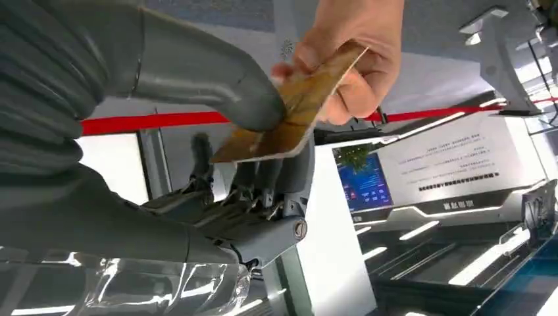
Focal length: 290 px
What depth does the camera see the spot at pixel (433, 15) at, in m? 2.356 metres.
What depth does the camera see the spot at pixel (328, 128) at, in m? 1.155 metres.
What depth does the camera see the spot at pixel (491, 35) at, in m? 2.590 metres.
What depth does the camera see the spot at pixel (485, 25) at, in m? 2.650 metres.
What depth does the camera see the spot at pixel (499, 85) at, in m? 2.594 metres.
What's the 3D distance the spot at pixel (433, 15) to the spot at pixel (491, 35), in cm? 70.5 centimetres.
